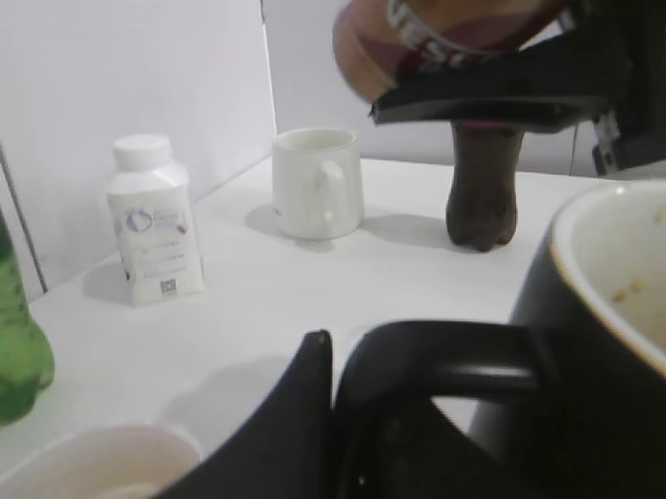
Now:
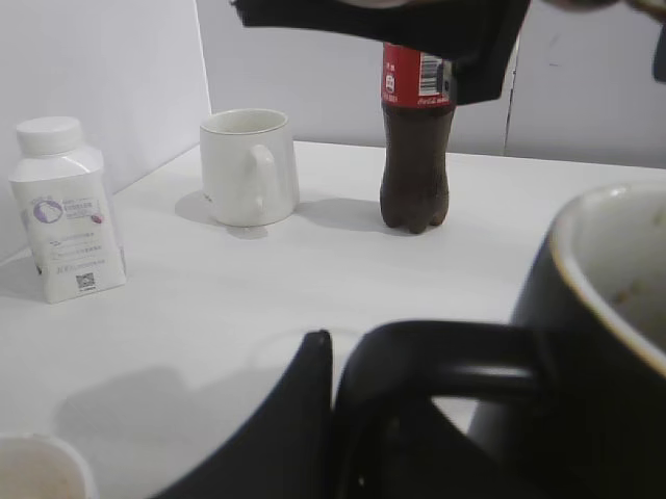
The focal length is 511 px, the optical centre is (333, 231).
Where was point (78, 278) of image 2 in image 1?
[162, 283]
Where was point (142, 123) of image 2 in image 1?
[216, 139]
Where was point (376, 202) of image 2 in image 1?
[442, 219]
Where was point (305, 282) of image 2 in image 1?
[372, 295]
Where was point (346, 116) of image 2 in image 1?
[409, 134]
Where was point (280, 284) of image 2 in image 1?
[348, 297]
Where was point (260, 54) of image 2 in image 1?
[327, 73]
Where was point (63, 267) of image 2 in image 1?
[150, 273]
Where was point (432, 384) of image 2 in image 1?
on the gripper
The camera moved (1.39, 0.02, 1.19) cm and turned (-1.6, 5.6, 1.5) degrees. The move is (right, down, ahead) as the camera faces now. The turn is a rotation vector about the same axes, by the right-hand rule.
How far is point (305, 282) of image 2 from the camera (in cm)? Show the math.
Match in image 1: (372, 295)
Lens distortion: small
Without the rotation = (372, 295) rotated by (1.6, -5.6, -1.5) degrees = (323, 280)
Parallax in x = 323 - 305 = 18 px
Pixels from centre = 323 - 333 = -10 px
Depth = (focal length * move right - pixels from centre * move ahead) / parallax = (511 * 1.39 - (-10) * 1.19) / 18 = (710.29 - (-11.9)) / 18 = 722.19 / 18 = 40.1 cm
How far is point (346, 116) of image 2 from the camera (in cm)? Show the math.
Match in image 1: (409, 134)
Lens distortion: small
Without the rotation = (409, 134) rotated by (1.6, -5.6, -1.5) degrees = (356, 119)
Parallax in x = 356 - 346 = 10 px
Pixels from centre = 356 - 333 = 23 px
Depth = (focal length * move right - pixels from centre * move ahead) / parallax = (511 * 1.39 - 23 * 1.19) / 10 = (710.29 - 27.37) / 10 = 682.92 / 10 = 68.3 cm
